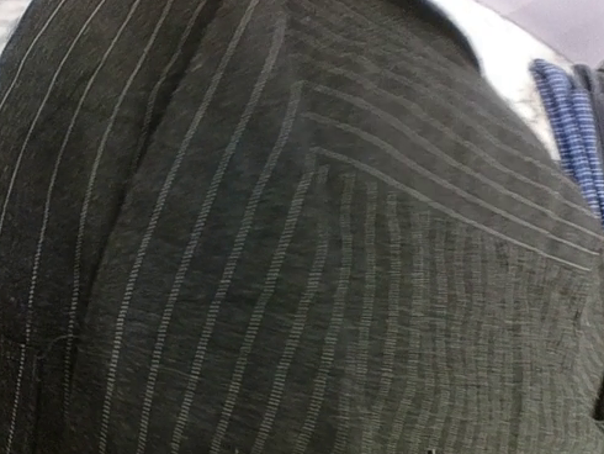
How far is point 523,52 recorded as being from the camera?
0.304 m

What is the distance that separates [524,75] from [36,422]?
1.199ft

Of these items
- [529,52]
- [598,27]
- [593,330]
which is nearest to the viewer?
[593,330]

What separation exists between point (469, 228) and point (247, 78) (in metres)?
0.127

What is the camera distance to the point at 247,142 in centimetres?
11.6

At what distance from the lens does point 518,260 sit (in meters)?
0.203

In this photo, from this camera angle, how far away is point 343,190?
15.0 cm

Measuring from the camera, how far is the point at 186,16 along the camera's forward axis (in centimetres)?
11.5

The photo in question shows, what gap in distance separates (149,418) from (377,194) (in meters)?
0.113

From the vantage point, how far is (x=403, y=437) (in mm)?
140

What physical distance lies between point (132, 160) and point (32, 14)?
0.066 metres

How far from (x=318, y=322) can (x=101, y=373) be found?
0.208 feet

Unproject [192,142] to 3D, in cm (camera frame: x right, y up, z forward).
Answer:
(-3.0, 2.3, 11.0)

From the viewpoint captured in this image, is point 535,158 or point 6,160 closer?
point 6,160

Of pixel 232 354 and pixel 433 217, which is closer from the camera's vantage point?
pixel 232 354

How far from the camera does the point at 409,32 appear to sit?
19.0cm

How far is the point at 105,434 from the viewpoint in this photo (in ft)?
0.292

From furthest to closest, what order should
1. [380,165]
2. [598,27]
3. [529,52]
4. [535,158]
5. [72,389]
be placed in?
[598,27]
[529,52]
[535,158]
[380,165]
[72,389]

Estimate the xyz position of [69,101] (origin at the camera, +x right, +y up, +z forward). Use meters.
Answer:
(-0.065, 0.035, 0.101)

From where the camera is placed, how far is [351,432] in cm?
12.2

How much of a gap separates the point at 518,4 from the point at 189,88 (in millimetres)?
361

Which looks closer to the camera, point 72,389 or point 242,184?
point 72,389

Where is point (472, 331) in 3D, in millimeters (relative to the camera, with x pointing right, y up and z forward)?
(79, -48, 177)
